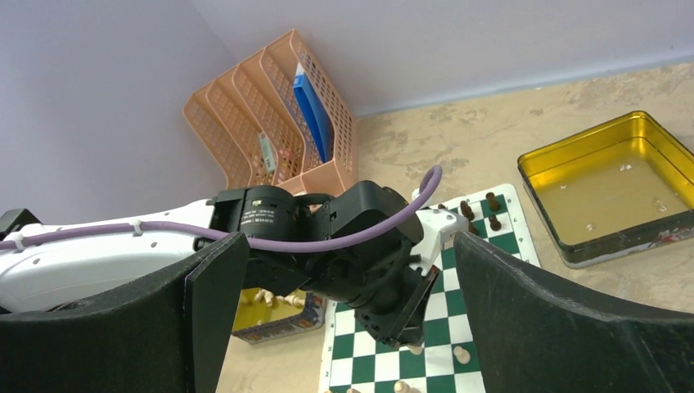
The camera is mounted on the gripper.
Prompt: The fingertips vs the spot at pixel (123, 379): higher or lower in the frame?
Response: Higher.

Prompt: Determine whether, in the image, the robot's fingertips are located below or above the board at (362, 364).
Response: Above.

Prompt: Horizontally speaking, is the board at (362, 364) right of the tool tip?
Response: Yes.

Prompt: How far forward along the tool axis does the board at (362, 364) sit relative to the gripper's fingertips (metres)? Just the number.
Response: 0.053

